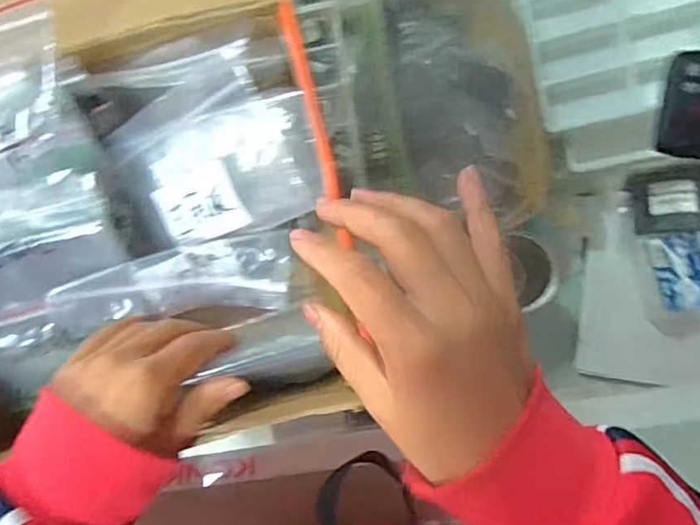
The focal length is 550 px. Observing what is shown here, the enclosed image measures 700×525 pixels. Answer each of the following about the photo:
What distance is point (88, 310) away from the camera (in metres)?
0.295

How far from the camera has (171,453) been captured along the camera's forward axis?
0.254 m

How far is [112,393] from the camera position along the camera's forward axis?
0.241 m

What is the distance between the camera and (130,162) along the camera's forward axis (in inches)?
12.38

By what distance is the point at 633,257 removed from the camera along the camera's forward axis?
2.109 feet

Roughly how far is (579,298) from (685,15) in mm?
291

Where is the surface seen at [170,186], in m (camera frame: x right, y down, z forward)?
(-0.106, -0.045, 0.313)

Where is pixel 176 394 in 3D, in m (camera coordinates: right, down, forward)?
(-0.085, 0.065, 0.257)

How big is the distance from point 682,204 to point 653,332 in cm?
13.7

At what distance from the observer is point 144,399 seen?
0.800 ft

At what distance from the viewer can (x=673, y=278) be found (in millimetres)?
624

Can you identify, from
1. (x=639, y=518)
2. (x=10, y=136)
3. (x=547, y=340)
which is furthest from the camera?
(x=547, y=340)

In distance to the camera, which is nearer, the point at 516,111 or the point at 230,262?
the point at 230,262

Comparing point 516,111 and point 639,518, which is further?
point 516,111

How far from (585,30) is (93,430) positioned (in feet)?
1.941

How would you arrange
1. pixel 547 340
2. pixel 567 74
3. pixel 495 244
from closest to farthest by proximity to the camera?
pixel 495 244, pixel 567 74, pixel 547 340

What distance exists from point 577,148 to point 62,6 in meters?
0.518

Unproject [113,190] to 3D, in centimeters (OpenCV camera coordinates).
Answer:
(-14.7, -4.5, 32.6)

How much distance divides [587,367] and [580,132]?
0.256 metres

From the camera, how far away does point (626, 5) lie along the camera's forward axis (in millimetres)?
605

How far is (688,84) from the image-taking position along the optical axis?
374 mm

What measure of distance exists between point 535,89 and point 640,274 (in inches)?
8.94
